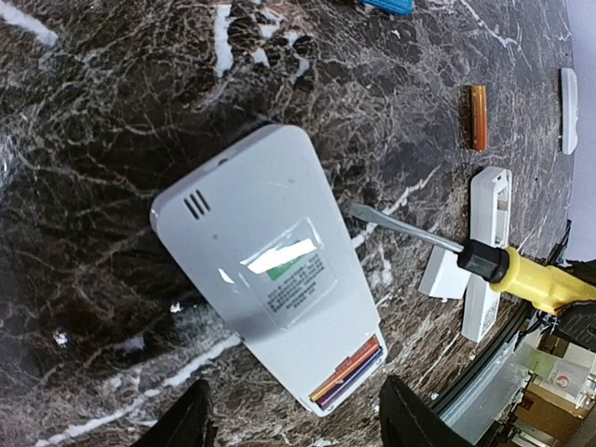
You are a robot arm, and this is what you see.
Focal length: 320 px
[request] To nudge the orange battery at (x=479, y=90) with the gripper, which way should the gripper head, right or left, from the camera's view?
[reply] right
[request] Starting at the middle of the photo, does the path to the orange battery at (x=479, y=90) head towards or away from the right border?
[reply] towards
